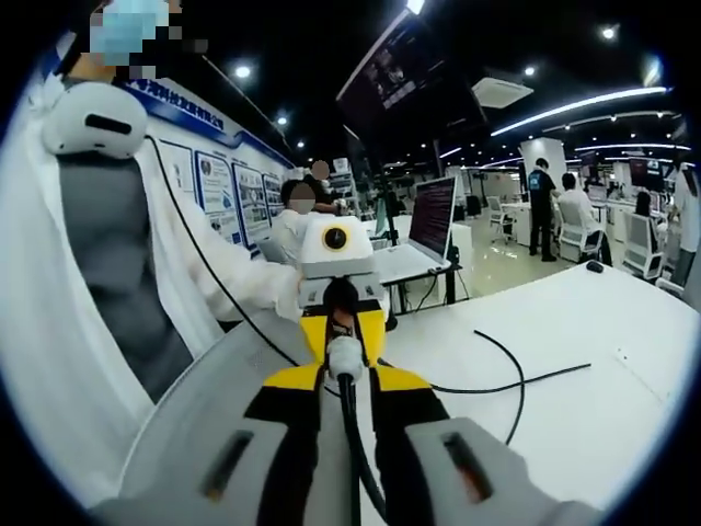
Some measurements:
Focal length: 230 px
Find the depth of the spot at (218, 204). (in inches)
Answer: Looks like 79 inches.
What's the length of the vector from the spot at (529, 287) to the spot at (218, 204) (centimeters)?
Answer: Roughly 248 centimeters.
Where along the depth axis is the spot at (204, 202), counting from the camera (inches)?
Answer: Around 69 inches.
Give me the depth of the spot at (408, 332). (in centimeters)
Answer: Depth: 58 centimeters.
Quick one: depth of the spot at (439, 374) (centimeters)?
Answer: Estimated at 41 centimeters.
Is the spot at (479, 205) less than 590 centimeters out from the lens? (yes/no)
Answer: Yes
